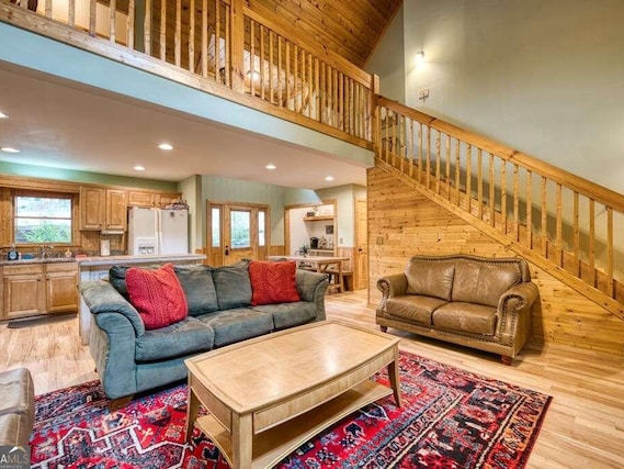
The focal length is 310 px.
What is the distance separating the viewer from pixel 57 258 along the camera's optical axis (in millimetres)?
4736

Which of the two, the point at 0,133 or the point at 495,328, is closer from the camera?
the point at 495,328

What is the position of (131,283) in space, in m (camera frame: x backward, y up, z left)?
(-2.51, -0.40, 1.47)

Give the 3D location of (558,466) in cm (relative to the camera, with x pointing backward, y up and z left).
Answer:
(-157, -117, -125)

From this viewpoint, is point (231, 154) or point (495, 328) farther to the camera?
point (231, 154)

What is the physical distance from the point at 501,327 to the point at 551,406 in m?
0.77

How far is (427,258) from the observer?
3957 millimetres

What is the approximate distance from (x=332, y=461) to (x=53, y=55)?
9.93 ft

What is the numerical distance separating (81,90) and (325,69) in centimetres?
294

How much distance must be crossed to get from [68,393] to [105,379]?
0.56m

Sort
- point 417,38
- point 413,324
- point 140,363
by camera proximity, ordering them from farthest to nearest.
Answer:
point 417,38
point 413,324
point 140,363

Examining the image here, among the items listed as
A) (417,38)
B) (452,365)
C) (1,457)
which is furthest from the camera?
(417,38)

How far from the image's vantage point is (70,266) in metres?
4.77

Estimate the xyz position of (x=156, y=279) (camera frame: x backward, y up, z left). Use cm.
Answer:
(-265, -39, 134)

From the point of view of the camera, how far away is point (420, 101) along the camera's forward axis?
18.2 feet

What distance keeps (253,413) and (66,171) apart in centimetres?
588

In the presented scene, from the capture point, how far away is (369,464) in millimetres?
1576

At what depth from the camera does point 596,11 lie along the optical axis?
12.8 feet

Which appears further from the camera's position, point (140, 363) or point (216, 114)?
point (216, 114)

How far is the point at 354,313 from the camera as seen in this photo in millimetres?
4665

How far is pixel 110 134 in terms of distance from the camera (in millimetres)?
3481

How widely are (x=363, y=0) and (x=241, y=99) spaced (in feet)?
15.7

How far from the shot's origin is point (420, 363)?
2.81m
